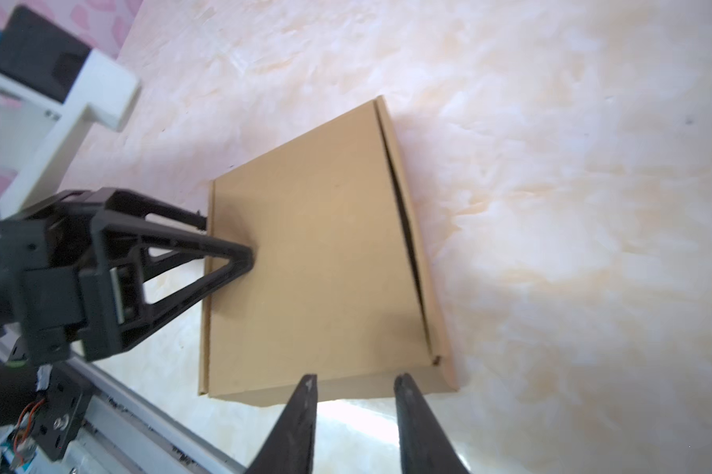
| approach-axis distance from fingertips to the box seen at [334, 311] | 52 mm |
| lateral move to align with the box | 12 mm to the left |
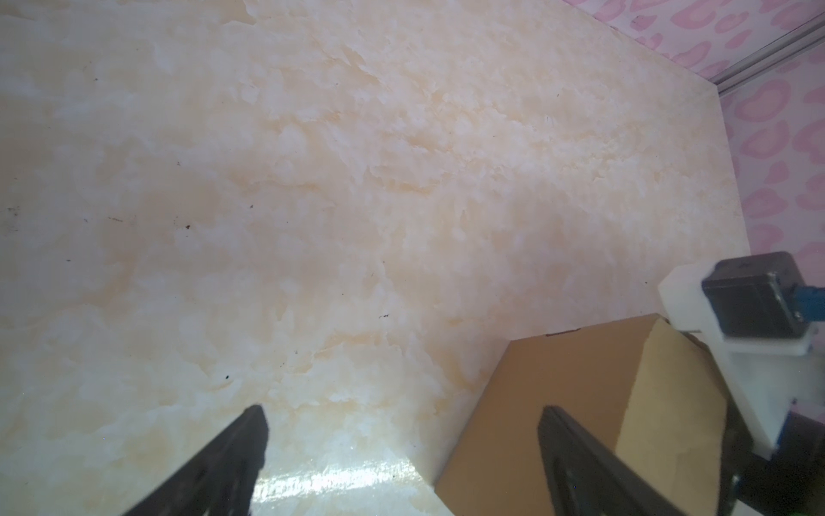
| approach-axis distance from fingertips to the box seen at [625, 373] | 60 mm |
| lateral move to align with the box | 131 mm to the right |
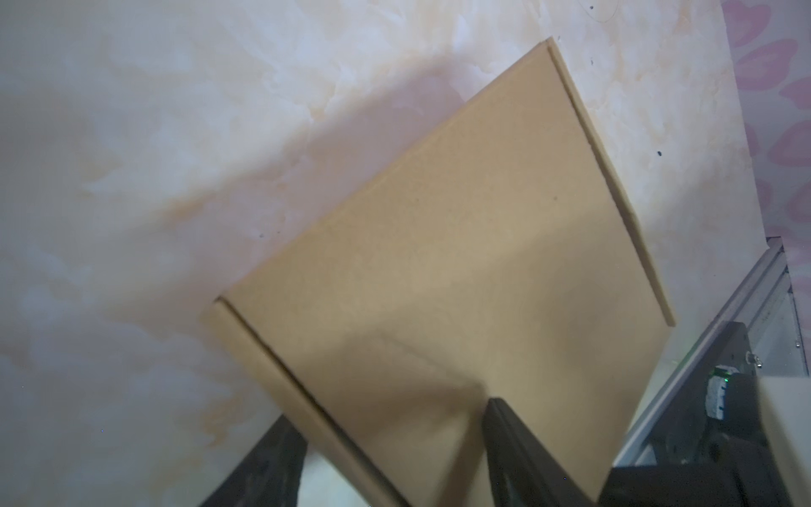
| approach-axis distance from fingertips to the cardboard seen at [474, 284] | 15 mm |
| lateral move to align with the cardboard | 25 mm to the right |
